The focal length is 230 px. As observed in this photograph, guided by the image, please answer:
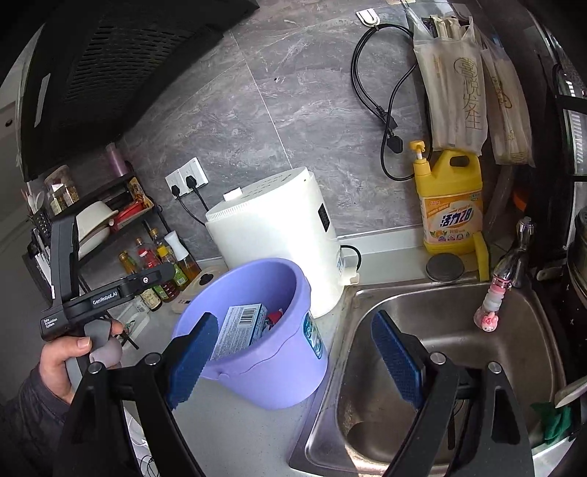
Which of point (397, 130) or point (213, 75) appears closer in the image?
point (397, 130)

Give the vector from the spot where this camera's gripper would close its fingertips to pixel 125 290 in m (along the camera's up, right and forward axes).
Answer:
(0.005, -0.139, 0.017)

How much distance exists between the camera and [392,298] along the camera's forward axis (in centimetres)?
39.5

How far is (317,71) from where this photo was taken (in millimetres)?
359

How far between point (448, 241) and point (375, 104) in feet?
1.02

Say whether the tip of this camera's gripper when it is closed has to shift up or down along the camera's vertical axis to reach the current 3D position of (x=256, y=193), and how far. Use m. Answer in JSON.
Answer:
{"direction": "up", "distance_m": 0.131}

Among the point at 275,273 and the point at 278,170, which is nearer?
the point at 275,273

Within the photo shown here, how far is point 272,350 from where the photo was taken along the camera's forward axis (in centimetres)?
19.8

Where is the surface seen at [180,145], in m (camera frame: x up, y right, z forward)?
(0.324, -0.344, 0.568)

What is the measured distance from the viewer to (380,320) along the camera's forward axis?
0.10 metres

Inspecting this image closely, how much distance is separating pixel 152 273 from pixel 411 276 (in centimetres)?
44.2

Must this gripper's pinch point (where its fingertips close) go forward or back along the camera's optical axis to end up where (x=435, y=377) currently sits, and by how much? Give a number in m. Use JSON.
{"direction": "back", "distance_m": 0.068}

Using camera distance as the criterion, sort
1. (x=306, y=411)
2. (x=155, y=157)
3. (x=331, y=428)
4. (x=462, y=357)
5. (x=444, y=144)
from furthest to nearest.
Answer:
1. (x=155, y=157)
2. (x=462, y=357)
3. (x=444, y=144)
4. (x=306, y=411)
5. (x=331, y=428)

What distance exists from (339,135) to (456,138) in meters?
0.24

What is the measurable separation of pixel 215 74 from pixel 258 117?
0.597 feet

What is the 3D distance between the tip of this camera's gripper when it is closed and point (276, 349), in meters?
0.09

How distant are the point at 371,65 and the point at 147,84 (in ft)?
2.01

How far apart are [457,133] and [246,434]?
0.60 m

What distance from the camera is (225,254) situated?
1.294 feet

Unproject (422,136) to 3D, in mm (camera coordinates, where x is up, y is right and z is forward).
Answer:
(233, 260, 358)

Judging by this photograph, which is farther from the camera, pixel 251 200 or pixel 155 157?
pixel 155 157

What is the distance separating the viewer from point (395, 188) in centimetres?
44.8

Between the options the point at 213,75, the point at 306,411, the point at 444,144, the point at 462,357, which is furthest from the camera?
the point at 213,75

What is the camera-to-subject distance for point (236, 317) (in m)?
0.33

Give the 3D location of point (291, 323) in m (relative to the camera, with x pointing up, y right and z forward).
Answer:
(-0.069, -0.002, 0.211)

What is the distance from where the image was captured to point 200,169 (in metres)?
0.59

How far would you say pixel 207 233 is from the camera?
733mm
